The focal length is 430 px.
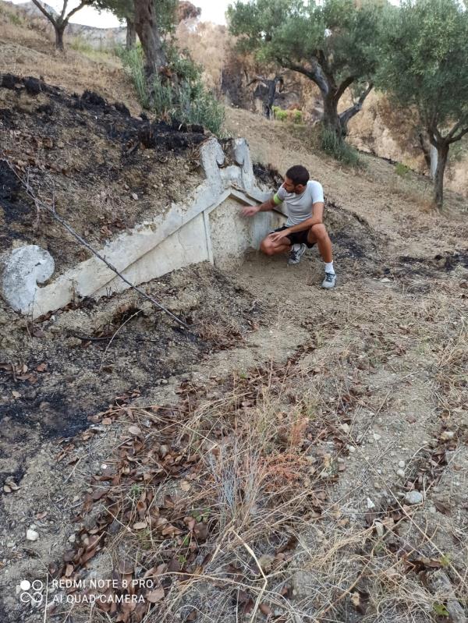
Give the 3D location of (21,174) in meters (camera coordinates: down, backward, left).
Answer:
(-1.24, -3.90, 1.92)

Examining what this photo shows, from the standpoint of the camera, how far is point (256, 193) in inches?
208

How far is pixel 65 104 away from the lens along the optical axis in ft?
15.6

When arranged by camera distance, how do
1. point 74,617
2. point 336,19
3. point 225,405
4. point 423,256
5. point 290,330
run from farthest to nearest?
point 336,19
point 423,256
point 290,330
point 225,405
point 74,617

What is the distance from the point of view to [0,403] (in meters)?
2.84

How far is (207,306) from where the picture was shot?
424 cm

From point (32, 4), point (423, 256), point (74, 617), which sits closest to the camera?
point (74, 617)

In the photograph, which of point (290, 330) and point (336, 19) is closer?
point (290, 330)

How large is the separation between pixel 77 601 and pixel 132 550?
12.0 inches

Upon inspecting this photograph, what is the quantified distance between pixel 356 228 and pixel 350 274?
4.29 ft

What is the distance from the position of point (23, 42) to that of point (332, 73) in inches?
345

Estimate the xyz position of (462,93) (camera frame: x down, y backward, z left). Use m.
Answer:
(-4.59, -9.12, -4.81)

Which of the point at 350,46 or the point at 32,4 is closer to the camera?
the point at 350,46

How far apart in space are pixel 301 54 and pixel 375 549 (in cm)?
1316

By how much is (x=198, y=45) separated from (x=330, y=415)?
26.3 metres

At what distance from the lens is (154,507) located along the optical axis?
234 centimetres

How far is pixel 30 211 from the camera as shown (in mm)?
3795

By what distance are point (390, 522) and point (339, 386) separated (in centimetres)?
113

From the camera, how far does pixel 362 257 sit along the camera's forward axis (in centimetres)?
586

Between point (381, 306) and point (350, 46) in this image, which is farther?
point (350, 46)

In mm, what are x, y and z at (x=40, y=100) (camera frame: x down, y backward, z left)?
(-2240, -4602, 2061)

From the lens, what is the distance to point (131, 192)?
4363 millimetres

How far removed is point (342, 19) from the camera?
11859mm
